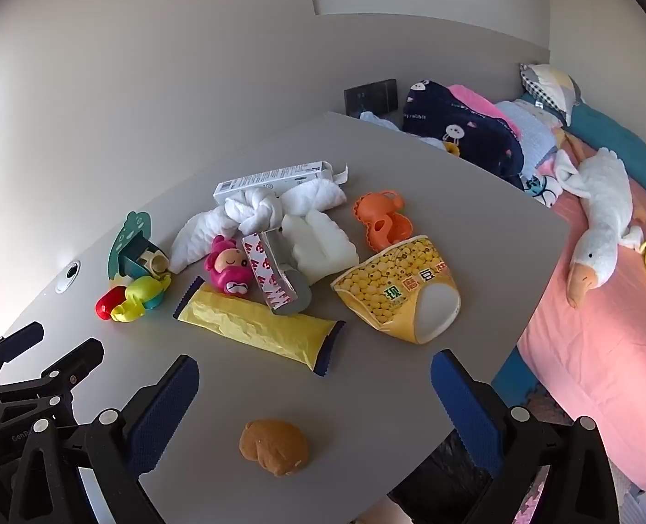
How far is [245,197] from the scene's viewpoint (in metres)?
0.27

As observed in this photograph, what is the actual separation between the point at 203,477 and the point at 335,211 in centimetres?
28.7

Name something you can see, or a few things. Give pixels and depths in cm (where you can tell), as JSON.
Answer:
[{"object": "white carton", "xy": [275, 177], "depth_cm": 31.5}, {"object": "dark bag", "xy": [452, 473]}, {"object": "orange mould", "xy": [381, 223], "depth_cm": 26.2}, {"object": "knotted white towel", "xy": [252, 218], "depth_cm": 26.7}, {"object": "pink bed", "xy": [613, 335]}, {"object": "pink doll", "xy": [227, 266], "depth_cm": 23.3}]

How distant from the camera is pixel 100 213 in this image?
344 millimetres

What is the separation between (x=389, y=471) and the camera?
14.5 centimetres

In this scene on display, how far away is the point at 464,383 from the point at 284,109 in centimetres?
52.3

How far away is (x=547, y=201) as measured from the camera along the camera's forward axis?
61.1 cm

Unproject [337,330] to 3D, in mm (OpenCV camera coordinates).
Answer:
(11, 52, 208)

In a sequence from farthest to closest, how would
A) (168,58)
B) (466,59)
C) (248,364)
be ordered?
(466,59) → (168,58) → (248,364)

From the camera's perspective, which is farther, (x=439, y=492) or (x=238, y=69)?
(x=439, y=492)

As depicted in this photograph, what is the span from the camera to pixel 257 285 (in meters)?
0.25

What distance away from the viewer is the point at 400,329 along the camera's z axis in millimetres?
185

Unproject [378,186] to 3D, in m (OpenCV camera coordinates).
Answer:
(0.068, -0.093, 0.334)

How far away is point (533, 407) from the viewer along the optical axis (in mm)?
693

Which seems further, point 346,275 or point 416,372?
point 346,275

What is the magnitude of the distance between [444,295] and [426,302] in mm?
17

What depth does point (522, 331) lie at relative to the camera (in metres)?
0.19

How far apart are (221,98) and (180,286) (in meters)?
0.32
